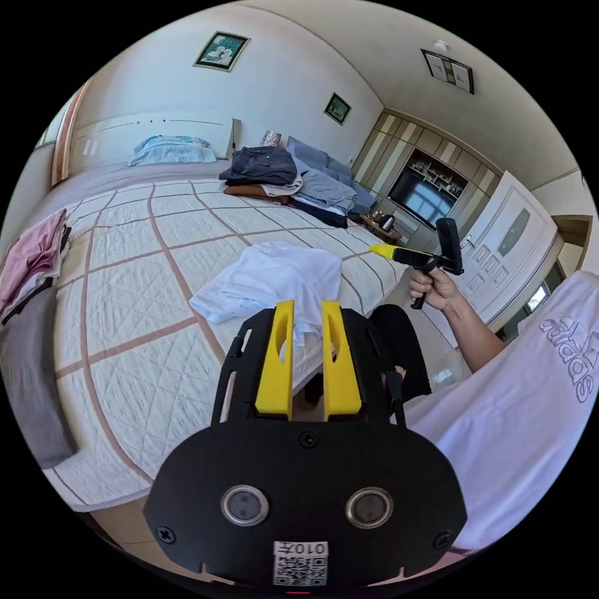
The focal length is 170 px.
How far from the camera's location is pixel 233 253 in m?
0.360

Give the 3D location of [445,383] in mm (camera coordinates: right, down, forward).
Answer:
(1443, 778, 1281)

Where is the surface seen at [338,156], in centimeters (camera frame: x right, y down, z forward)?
(74.1, -295.1, 269.1)

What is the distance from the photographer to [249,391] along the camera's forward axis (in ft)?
0.216

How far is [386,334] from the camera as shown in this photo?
0.499 metres

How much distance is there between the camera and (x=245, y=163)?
58.3 cm

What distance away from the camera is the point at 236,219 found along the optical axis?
48.0 centimetres

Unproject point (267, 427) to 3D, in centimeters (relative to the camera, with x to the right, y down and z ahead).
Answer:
(-1.1, 4.1, 4.9)

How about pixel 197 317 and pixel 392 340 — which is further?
pixel 392 340

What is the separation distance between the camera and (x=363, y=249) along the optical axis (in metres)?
0.685

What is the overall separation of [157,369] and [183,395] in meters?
0.047

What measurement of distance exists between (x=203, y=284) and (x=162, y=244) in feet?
0.541

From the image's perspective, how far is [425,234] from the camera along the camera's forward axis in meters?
2.803

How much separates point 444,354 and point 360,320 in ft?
7.574

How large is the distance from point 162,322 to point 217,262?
16.6 cm

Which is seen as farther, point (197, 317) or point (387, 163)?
point (387, 163)

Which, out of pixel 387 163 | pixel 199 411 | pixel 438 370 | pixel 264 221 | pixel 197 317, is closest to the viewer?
pixel 199 411

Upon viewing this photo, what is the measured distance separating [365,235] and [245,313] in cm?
83.2

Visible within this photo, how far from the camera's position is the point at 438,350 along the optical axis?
1.620m

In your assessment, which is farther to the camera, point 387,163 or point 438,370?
point 387,163

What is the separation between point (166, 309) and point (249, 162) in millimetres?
724

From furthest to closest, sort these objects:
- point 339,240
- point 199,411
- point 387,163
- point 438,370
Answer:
point 387,163 > point 438,370 > point 339,240 > point 199,411

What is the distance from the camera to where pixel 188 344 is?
202 millimetres
